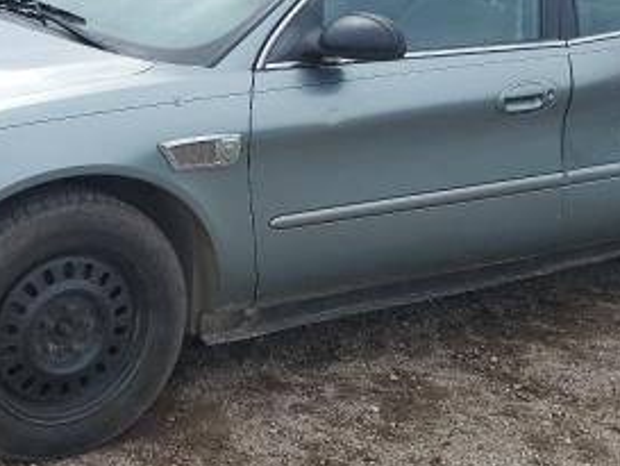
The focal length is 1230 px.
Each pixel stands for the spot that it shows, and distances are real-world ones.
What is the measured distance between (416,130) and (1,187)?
4.19ft

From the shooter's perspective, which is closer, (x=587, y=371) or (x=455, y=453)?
(x=455, y=453)

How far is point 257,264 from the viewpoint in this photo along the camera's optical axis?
3335mm

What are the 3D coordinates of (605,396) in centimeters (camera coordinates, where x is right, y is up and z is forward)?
(89, -49, 384)

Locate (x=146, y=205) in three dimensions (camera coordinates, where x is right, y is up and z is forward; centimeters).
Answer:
(-43, 7, 320)

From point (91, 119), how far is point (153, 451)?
91 cm

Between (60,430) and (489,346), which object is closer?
(60,430)

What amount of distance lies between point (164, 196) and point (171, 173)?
0.34 feet

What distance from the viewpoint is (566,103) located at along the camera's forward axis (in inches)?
155

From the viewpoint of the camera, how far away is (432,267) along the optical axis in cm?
377

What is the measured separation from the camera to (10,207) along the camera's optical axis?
290 centimetres

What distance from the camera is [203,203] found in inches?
125

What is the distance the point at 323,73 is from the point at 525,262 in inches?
43.8

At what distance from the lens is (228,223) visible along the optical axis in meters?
3.24

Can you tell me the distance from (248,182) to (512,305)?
5.38ft

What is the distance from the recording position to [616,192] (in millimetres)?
4159

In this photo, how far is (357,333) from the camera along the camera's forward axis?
13.7ft

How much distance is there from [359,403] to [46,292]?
1.08 meters

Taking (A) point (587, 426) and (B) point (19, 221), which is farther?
(A) point (587, 426)

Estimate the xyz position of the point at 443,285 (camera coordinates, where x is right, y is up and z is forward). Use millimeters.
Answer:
(413, -161, 3879)

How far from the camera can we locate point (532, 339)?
425 centimetres
